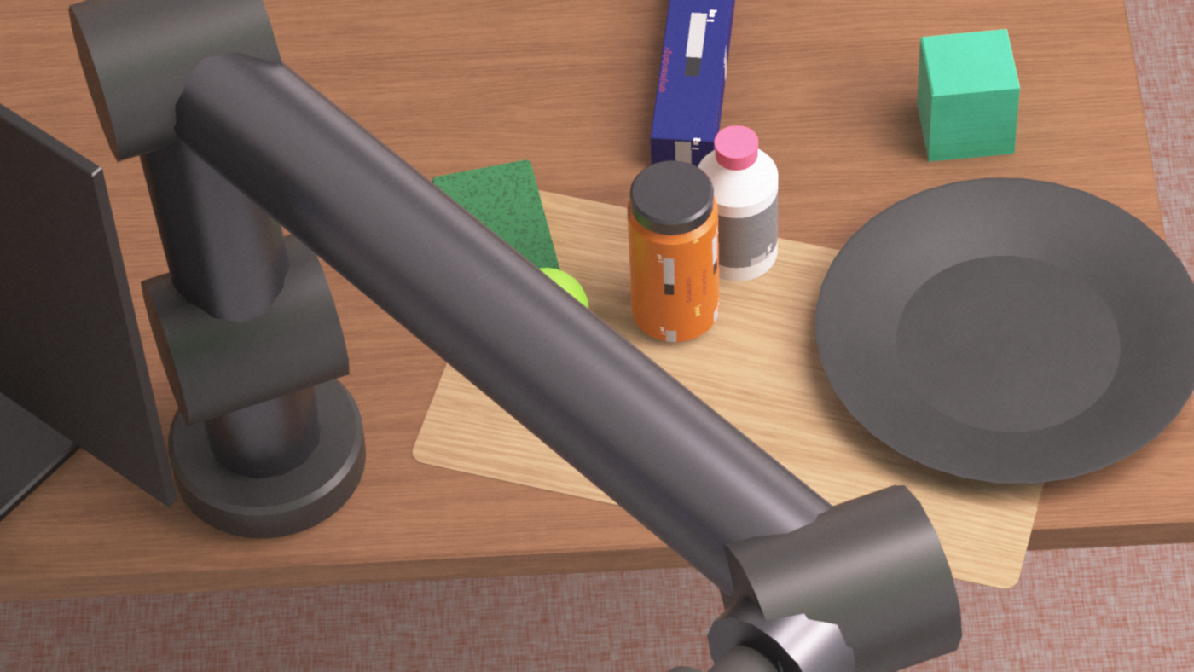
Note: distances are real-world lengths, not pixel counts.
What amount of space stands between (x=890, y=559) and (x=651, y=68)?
751 mm

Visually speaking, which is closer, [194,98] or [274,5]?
[194,98]

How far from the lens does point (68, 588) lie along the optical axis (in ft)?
7.850

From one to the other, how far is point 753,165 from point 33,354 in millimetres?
523

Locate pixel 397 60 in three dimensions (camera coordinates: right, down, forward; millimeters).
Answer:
(-149, -206, 2658)

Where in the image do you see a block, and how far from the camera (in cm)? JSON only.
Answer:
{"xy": [968, 95], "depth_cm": 252.1}

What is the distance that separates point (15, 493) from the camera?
7.914ft

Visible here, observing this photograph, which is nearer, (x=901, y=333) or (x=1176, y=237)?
(x=901, y=333)

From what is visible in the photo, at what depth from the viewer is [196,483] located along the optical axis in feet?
7.811

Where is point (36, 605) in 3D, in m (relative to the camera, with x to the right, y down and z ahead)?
(-0.534, 0.256, 3.369)

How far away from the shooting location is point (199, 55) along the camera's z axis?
2.146 metres

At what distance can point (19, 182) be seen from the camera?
2.079 metres

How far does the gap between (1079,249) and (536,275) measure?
56.6 centimetres

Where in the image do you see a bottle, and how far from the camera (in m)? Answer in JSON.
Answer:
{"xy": [744, 204], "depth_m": 2.449}

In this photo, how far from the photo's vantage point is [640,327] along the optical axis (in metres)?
2.482

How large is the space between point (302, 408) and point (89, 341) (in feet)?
0.722

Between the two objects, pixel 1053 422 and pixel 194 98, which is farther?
pixel 1053 422

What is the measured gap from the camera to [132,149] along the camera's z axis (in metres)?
2.168

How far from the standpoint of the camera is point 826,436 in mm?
2427
